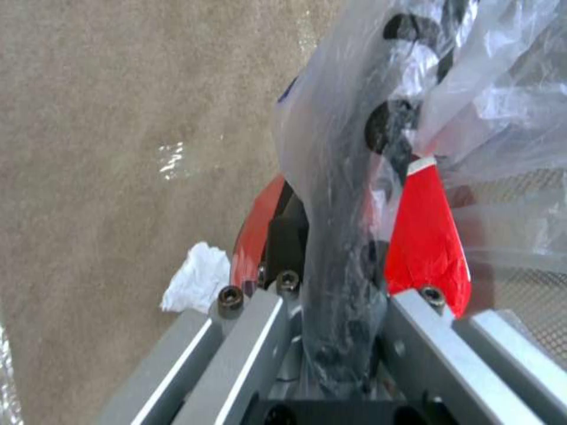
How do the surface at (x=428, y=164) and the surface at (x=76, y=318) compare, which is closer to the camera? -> the surface at (x=428, y=164)
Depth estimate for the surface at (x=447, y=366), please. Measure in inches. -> 2.6 inches
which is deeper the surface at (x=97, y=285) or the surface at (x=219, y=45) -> the surface at (x=219, y=45)
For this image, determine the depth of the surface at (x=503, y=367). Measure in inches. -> 2.7 inches
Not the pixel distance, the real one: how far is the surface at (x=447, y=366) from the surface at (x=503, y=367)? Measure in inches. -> 0.6 inches
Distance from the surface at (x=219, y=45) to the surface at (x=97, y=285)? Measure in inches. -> 14.2 inches
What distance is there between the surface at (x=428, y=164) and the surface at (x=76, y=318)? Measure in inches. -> 17.4 inches
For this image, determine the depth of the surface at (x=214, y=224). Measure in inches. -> 18.7 inches
